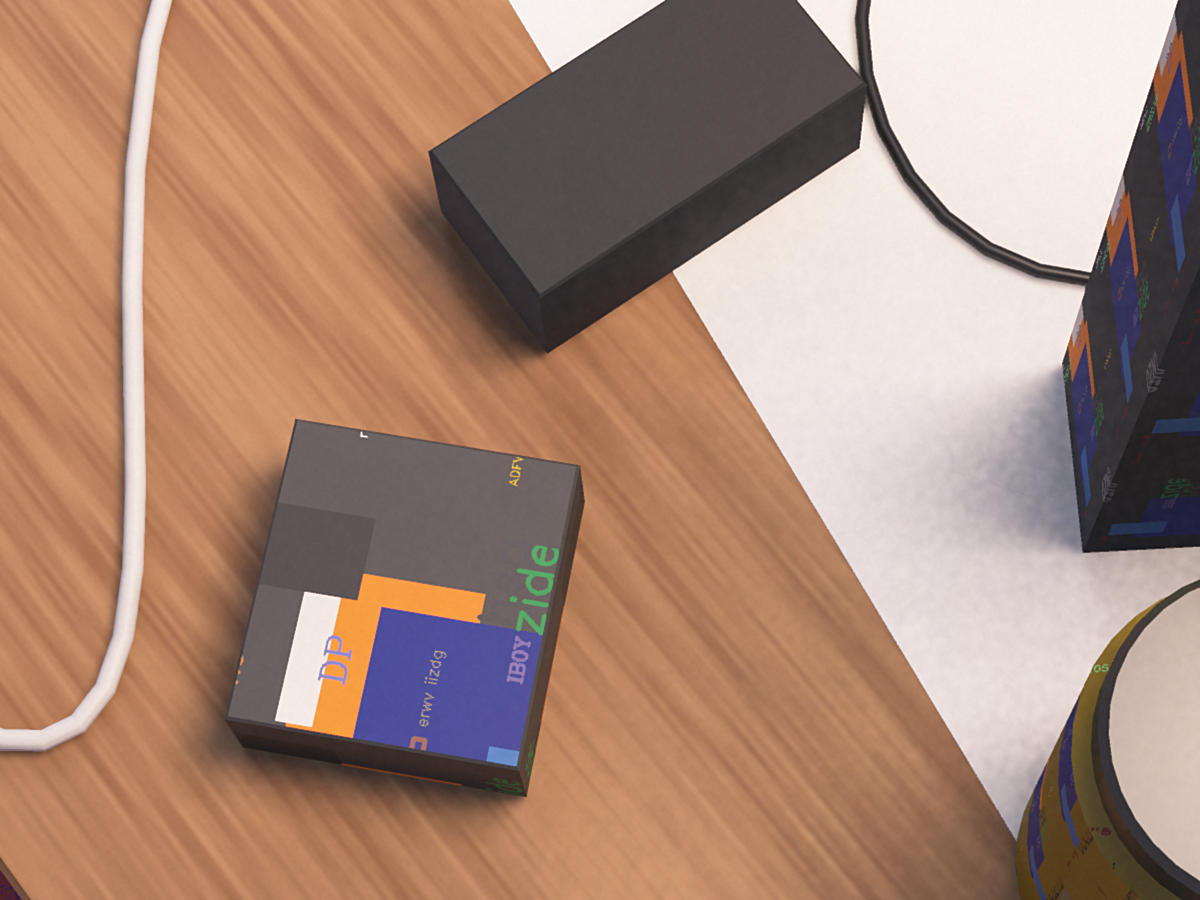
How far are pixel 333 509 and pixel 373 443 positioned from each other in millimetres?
20

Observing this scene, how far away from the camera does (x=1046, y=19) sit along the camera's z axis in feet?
2.553

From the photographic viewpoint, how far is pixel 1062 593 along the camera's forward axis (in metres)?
0.723

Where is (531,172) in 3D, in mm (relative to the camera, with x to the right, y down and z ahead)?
(-18, -71, 725)

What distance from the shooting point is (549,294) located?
2.348 ft

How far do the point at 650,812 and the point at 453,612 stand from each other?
0.072 metres

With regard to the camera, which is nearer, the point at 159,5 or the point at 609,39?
the point at 609,39

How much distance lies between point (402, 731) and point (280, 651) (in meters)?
0.037

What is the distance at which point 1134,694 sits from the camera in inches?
22.41

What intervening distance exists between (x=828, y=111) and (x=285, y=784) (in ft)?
0.727

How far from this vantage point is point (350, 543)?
0.703 m

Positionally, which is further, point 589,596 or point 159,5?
point 159,5

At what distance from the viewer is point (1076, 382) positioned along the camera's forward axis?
2.361 feet

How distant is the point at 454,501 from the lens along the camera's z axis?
706mm

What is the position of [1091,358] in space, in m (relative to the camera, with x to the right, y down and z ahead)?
(0.121, -0.022, 0.693)

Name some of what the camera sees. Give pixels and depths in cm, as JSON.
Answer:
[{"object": "box", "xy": [408, 607], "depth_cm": 69.7}]

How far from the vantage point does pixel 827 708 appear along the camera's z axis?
71.6cm

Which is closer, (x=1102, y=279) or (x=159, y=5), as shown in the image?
(x=1102, y=279)
